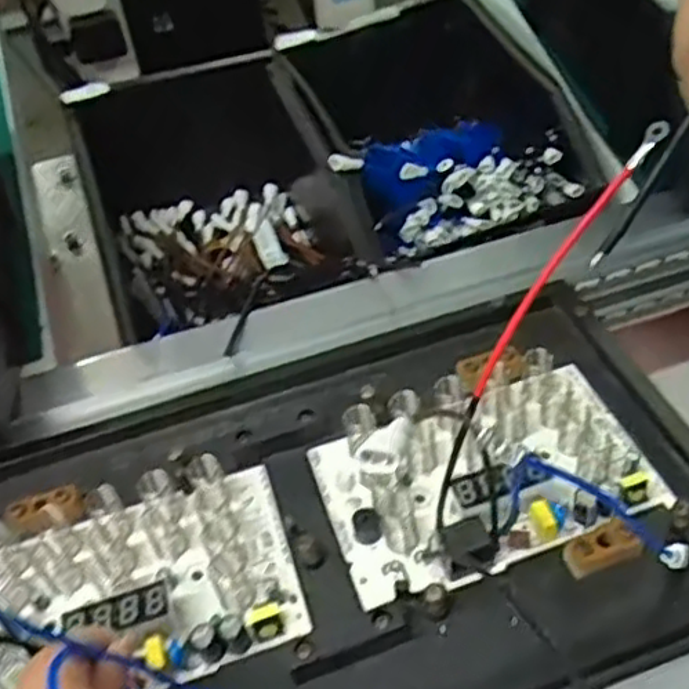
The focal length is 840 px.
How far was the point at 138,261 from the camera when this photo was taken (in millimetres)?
618

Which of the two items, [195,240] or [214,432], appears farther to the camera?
[195,240]

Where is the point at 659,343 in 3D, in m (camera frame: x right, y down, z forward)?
(0.222, -0.001, 0.584)

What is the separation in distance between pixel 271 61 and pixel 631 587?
0.448 m

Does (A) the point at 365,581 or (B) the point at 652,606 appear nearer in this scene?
(B) the point at 652,606

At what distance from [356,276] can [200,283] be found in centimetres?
14.6

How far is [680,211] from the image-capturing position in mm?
462

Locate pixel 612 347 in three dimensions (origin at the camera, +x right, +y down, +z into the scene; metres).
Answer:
(0.131, 0.001, 0.407)

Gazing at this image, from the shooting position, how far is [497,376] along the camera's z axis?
386 millimetres

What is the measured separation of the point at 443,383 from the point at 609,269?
147 mm

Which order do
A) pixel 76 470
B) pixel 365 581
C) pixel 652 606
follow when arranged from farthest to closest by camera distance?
pixel 76 470 > pixel 365 581 > pixel 652 606

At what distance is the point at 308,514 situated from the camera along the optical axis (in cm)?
36.5

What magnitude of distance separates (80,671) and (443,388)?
0.195 meters

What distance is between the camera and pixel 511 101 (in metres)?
0.654

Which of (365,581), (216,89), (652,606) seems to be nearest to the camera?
(652,606)

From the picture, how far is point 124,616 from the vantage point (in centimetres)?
32.2

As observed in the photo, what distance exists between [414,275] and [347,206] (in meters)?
0.067

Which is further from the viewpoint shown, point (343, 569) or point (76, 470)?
point (76, 470)

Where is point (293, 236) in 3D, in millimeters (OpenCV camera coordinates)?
(-38, -81, 634)

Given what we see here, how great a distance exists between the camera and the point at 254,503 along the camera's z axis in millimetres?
373

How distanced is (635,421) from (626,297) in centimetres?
11.5

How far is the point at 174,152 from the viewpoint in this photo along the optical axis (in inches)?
26.73

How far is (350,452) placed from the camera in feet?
1.247
